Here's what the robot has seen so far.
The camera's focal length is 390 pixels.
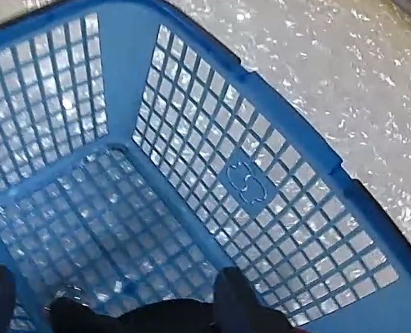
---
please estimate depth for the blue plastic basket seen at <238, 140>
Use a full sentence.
Relative to the camera, the blue plastic basket seen at <238, 140> sits at a depth of 213mm.
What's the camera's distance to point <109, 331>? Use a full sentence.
The camera sees point <109, 331> at a depth of 154mm.
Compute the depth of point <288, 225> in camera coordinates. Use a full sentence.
The z-distance from the camera to point <288, 225> is 210mm.
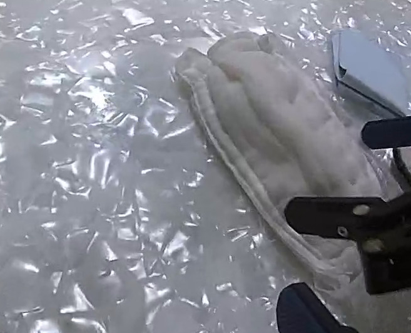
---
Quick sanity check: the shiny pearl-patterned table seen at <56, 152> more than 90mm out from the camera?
yes
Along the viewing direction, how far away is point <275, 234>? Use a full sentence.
In camera coordinates, point <275, 234> has a depth of 199mm.
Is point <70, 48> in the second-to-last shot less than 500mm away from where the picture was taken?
yes
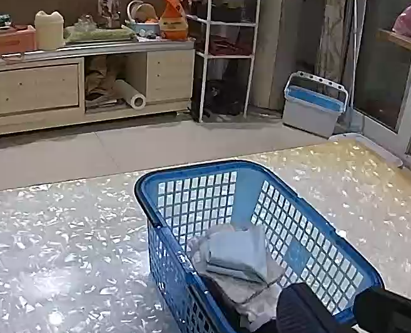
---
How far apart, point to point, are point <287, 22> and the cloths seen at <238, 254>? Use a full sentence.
Between point <287, 22> and the cloths seen at <238, 254>, the distance is 1879mm.
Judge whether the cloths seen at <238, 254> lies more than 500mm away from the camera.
no
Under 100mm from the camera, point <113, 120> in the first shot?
no
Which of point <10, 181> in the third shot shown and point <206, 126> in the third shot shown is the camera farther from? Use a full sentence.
Between point <10, 181> in the third shot shown and point <206, 126> in the third shot shown, the object deeper in the scene is point <206, 126> in the third shot shown.
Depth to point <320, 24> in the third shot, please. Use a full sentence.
From the look of it, point <320, 24> in the third shot is 2111mm from the camera.
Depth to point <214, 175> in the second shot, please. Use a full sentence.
The depth of point <214, 175> in the second shot is 206mm.
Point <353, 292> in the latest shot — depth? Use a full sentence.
The camera is separated from point <353, 292> in the latest shot by 348mm.
